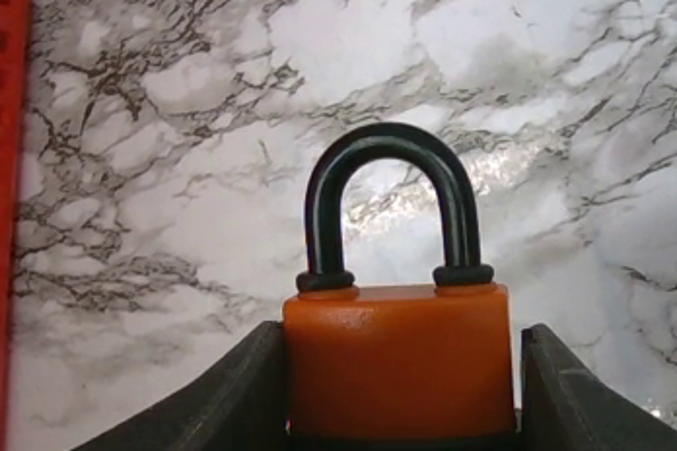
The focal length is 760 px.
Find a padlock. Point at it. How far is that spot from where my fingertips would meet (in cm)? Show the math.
Where the fingertips would meet: pixel (408, 340), depth ≈ 14.9 cm
Padlock: pixel (403, 424), depth ≈ 13.5 cm
Ahead = object depth - fingertip depth = 13.5 - 14.9 = -1.4 cm
Right of the fingertips ≈ 0.0 cm
Down from the fingertips ≈ 1.3 cm
Straight-line distance = √(ahead² + right² + down²) = √((-1.4)² + 0.0² + 1.3²) = 1.9 cm
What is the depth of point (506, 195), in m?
0.28
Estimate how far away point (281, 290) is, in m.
0.30
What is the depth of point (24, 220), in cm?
32.8
